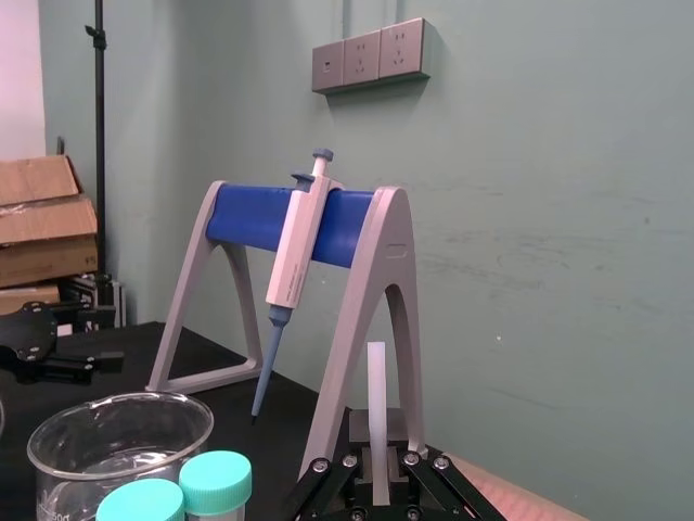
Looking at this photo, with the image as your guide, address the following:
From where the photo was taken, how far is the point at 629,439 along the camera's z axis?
574 mm

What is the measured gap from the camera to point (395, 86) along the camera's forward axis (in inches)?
30.99

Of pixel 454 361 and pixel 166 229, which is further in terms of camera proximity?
pixel 166 229

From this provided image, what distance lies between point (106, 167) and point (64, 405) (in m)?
1.474

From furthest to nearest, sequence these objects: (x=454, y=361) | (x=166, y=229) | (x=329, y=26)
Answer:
(x=166, y=229) > (x=329, y=26) > (x=454, y=361)

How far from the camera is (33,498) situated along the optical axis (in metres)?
0.347

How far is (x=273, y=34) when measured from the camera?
99.5cm

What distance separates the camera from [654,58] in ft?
1.761

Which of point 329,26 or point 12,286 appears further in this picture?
point 12,286

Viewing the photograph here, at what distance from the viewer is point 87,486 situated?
19.9 cm

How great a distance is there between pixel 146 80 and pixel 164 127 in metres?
0.211

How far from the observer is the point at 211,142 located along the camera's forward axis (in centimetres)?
119.4

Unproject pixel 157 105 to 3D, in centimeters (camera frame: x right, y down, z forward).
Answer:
(-63.6, -53.1, 139.3)

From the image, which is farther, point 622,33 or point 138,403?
point 622,33

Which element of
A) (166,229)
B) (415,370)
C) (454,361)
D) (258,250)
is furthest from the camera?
(166,229)

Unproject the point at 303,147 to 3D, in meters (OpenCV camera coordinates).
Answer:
(-0.108, -0.270, 0.957)

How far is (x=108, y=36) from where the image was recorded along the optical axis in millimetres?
1609

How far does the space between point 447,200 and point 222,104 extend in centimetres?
73.5

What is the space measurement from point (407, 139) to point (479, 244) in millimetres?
237

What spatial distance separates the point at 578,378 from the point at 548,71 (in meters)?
0.448

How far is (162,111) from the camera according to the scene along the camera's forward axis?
137.3 cm

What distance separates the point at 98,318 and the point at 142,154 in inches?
48.69

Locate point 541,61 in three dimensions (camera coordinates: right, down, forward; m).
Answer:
(0.280, -0.303, 0.622)
